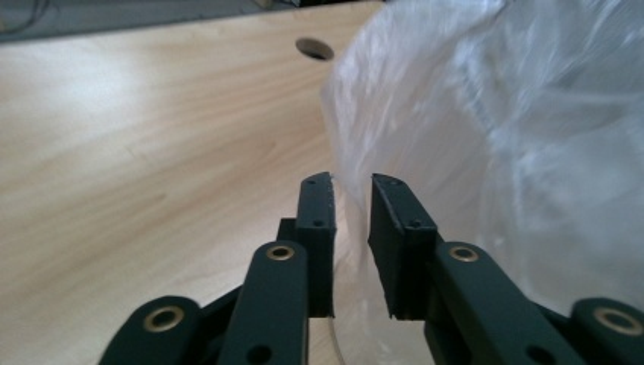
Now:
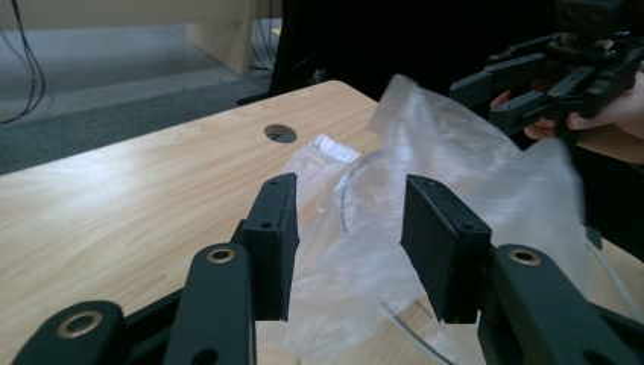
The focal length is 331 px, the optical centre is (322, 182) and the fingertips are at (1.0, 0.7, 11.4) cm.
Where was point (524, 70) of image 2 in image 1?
out of view
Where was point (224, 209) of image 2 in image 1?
[243, 125]
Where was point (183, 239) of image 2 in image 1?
[189, 154]
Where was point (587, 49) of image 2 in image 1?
out of view
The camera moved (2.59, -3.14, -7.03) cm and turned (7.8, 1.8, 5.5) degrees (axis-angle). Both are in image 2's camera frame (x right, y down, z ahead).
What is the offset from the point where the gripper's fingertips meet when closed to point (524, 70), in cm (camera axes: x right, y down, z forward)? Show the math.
Same point in image 1: out of view, so can't triangulate
Estimated depth: about 27.5 cm
Right of the camera: about 17.0 cm
Down from the camera: about -9.4 cm
Offset = (right, down, depth) - fingertips = (17.0, -9.4, 27.5) - (1.0, 0.7, 11.4) = (16.0, -10.1, 16.1) cm
If I closed now, would that point be between the fingertips? no
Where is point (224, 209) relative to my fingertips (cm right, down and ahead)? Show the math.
Same point in image 1: (243, 125)
Lens distortion: small
With the camera's turn undone = (243, 125) rotated by (-7.8, -1.8, -5.5) degrees = (230, 179)
Parallax in y = 179 - 209 = -30 px
Pixels from centre = 179 - 182 = -3 px
Depth = (focal length * move down - pixels from centre * move ahead) / parallax = (331 * (-3.14) - (-3) * (-7.03)) / (-30) = (-1039.34 - 21.09) / (-30) = -1060.43 / (-30) = 35.3 cm
Right of the camera = (x - centre x) * depth / focal length = (224 - 322) * 35.3 / 331 = -10.5 cm
Down from the camera = (y - centre y) * depth / focal length = (209 - 182) * 35.3 / 331 = 2.9 cm
Offset = (right, down, depth) - fingertips = (-10.5, 2.9, 35.3) - (1.0, 0.7, 11.4) = (-11.5, 2.2, 23.9) cm
If I closed now, would that point be between the fingertips? no
